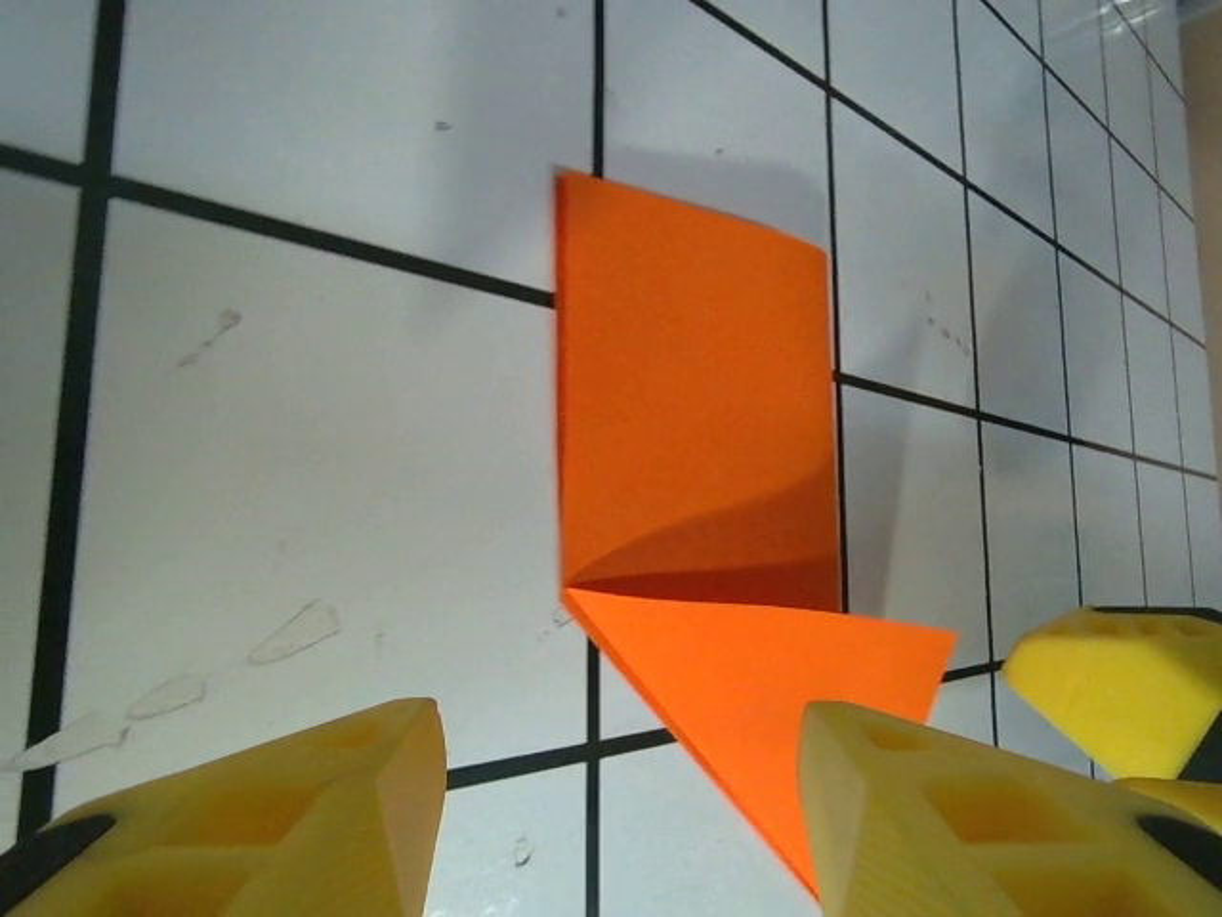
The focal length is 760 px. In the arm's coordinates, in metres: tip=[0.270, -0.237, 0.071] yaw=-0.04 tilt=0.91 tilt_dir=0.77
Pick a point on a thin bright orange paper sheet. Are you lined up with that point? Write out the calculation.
Thin bright orange paper sheet: pixel (694, 383)
Spot straight below the gripper: (396, 684)
Gap right in the picture ~ 0.078 m
Gap up in the picture ~ 0.070 m
Picture right, in the arm's axes = (cos(yaw), sin(yaw)) = (cos(-0.04), sin(-0.04)) = (0.999, -0.040)
Picture up, in the arm's axes = (-sin(yaw), cos(yaw)) = (0.040, 0.999)
Move = gap right * picture right + gap up * picture up = 0.078 * (0.999, -0.040) + 0.070 * (0.040, 0.999) = (0.081, 0.067) m
Goal = tip + move = (0.270, -0.237) + (0.081, 0.067) = (0.351, -0.170) m
Length of the move = sqrt(0.081**2 + 0.067**2) = 0.105 m
Lined up (within 0.02 m)? 0.105 >= 0.02, so no
